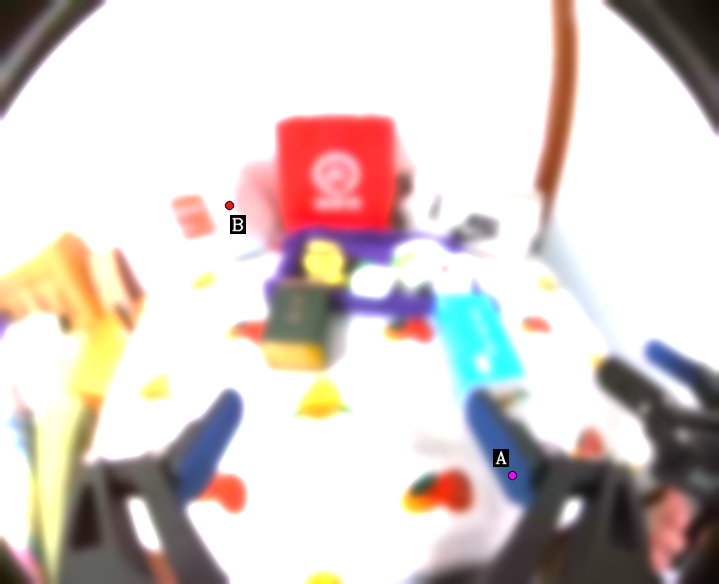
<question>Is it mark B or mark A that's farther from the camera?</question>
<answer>mark B</answer>
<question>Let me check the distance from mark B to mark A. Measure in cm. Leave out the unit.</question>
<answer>50.7</answer>
